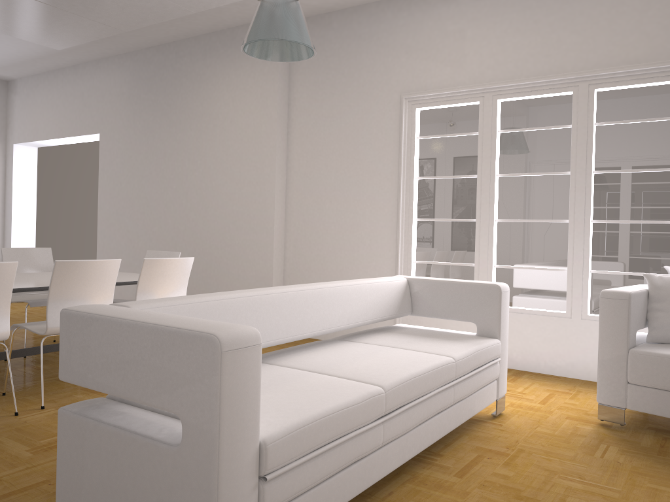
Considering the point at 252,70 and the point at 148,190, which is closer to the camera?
the point at 252,70

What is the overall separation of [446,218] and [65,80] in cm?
634

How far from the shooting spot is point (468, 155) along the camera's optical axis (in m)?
5.35

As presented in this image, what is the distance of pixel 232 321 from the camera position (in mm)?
2536

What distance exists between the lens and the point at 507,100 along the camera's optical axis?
5.16 meters

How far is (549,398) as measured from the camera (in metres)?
4.16

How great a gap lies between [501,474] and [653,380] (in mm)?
1253

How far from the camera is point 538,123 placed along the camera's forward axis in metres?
5.00

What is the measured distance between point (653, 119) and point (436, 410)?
3.14 meters

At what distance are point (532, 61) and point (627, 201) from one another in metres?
1.43

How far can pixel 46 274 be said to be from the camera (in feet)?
16.2

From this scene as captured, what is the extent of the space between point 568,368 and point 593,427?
4.29ft

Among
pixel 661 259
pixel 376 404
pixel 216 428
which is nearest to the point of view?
pixel 216 428

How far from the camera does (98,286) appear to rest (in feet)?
12.7

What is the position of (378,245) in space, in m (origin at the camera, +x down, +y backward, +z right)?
(0.07, -5.82, 0.44)

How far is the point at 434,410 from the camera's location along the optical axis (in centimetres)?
281

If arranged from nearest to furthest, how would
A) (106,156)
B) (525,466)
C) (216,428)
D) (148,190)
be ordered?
(216,428) < (525,466) < (148,190) < (106,156)

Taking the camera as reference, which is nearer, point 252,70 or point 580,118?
point 580,118

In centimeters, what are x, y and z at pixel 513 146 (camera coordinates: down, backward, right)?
(-81, -512, 158)

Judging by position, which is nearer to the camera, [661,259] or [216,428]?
[216,428]

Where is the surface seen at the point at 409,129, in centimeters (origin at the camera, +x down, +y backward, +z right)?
(-107, -564, 72)

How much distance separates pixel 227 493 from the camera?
164 cm

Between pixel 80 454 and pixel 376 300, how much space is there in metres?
1.99
